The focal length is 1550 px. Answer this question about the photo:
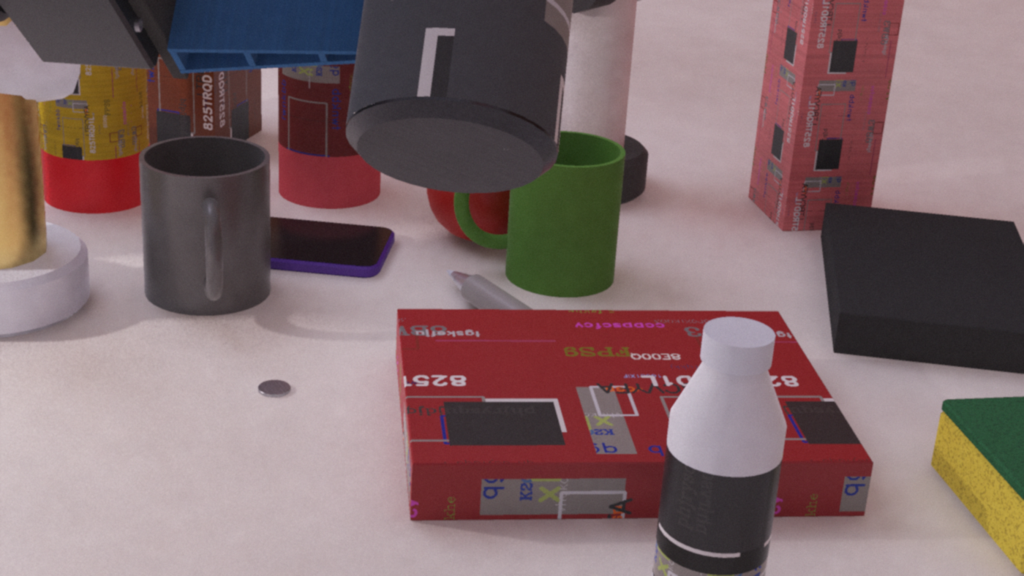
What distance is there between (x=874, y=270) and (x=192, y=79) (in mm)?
537

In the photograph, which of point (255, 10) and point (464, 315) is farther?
point (464, 315)

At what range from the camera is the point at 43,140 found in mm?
1091

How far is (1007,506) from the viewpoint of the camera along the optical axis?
2.468 feet

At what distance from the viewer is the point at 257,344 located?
92.3cm

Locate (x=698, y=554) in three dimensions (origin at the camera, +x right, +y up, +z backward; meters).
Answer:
(0.080, -0.115, -0.669)

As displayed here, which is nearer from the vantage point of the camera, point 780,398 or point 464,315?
point 780,398

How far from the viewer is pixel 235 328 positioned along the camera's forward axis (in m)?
0.94

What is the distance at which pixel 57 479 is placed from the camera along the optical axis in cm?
77.3

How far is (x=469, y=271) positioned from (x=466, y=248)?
0.130ft

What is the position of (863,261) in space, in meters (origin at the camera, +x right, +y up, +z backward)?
(0.232, 0.018, -1.024)

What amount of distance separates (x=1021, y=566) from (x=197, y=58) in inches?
17.96

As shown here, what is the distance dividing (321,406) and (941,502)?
33.5 cm

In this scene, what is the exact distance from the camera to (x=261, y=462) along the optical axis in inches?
31.47

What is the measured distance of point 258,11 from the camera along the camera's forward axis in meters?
0.54

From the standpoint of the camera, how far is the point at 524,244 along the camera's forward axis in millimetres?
1008

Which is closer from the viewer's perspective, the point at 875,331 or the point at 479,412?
the point at 479,412
